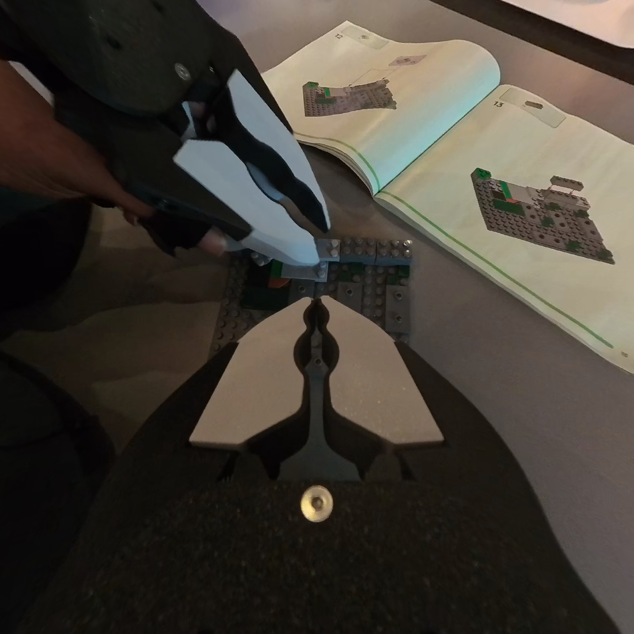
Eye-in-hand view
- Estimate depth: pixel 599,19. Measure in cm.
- about 27.0 cm
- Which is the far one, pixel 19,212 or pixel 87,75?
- pixel 19,212
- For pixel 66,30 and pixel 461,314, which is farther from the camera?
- pixel 461,314
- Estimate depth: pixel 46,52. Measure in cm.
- about 7.8 cm
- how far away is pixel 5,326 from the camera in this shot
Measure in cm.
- about 19.4 cm
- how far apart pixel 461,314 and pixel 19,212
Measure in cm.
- about 32.7 cm
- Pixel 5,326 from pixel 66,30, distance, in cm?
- about 21.1 cm
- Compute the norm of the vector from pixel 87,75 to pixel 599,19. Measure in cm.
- about 46.3 cm
